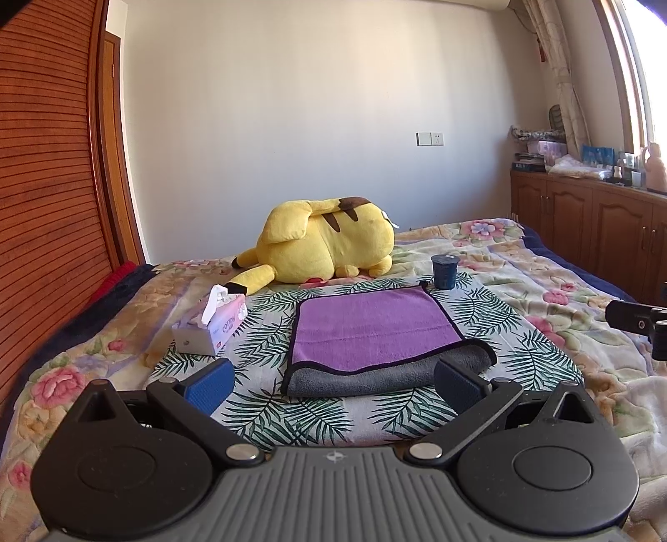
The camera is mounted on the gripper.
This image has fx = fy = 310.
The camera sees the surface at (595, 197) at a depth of 101.3 cm.
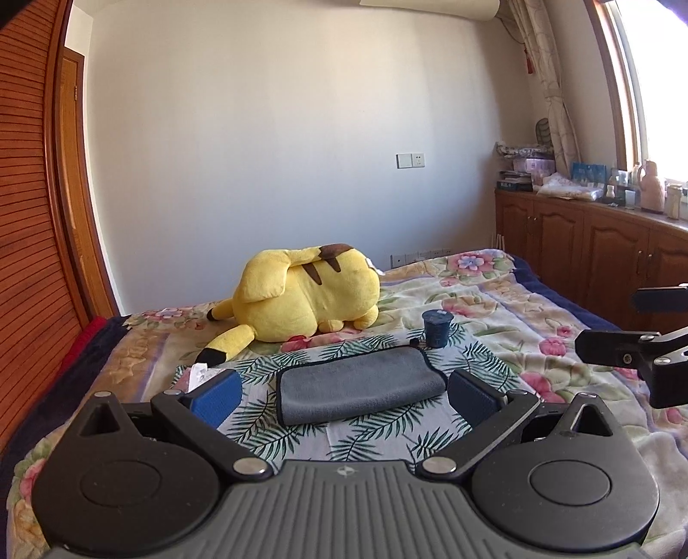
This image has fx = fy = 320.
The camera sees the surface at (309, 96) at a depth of 146.6 cm.
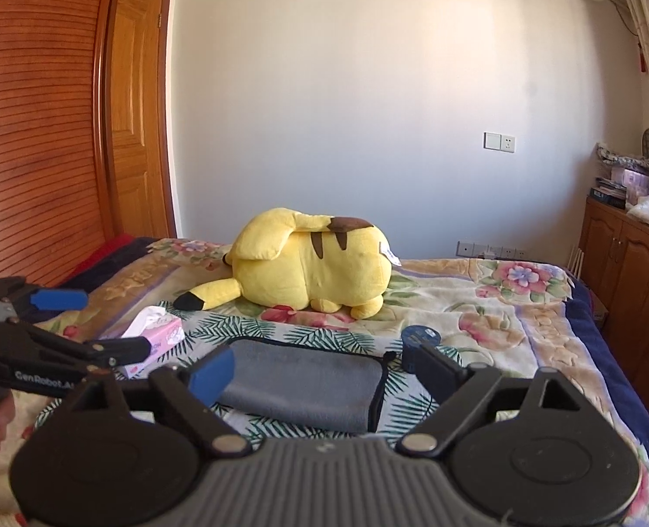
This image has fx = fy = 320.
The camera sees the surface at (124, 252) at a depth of 89.7 cm.
